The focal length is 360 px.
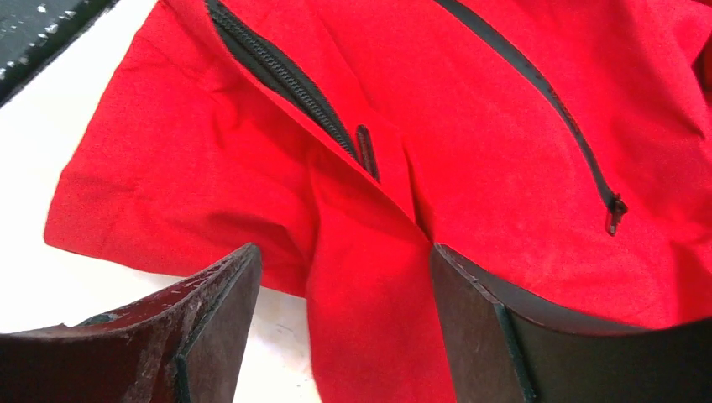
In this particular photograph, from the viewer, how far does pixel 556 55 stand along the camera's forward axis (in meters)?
0.207

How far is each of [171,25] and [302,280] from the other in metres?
0.130

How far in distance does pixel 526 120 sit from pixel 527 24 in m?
0.064

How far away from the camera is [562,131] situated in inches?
7.50

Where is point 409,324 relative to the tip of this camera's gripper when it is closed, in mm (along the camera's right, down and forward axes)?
(27, 31, 7)

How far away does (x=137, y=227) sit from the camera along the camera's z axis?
6.03 inches

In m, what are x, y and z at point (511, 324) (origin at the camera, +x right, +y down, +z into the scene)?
(0.033, 0.025, 0.076)

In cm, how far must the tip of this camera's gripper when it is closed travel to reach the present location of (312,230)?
2.6

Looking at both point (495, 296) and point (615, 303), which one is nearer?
point (495, 296)

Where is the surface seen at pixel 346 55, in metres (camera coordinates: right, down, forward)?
(-0.005, -0.072, 0.175)

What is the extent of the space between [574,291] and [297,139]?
0.164 m

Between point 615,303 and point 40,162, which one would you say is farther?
point 615,303

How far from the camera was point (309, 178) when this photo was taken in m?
0.171

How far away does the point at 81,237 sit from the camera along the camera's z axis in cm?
14.8

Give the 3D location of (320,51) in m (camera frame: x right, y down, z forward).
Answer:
(-0.017, -0.072, 0.170)

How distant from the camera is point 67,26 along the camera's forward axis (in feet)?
0.552

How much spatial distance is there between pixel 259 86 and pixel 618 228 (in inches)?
8.50

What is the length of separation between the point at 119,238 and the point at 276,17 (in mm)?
119

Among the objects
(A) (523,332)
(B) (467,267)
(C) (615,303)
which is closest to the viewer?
(A) (523,332)

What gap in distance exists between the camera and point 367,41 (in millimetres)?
172

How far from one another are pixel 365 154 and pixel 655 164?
0.580 feet

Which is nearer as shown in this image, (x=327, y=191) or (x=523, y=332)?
(x=523, y=332)

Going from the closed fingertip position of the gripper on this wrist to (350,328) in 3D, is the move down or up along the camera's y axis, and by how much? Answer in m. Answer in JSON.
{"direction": "down", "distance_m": 0.033}

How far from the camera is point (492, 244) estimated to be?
176 millimetres

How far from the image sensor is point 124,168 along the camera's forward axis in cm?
15.5

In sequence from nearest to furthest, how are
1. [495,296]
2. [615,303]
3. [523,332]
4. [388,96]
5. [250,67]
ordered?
[523,332] → [495,296] → [250,67] → [388,96] → [615,303]

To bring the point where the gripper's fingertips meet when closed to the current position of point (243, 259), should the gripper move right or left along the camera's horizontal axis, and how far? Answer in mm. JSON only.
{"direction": "left", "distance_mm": 36}
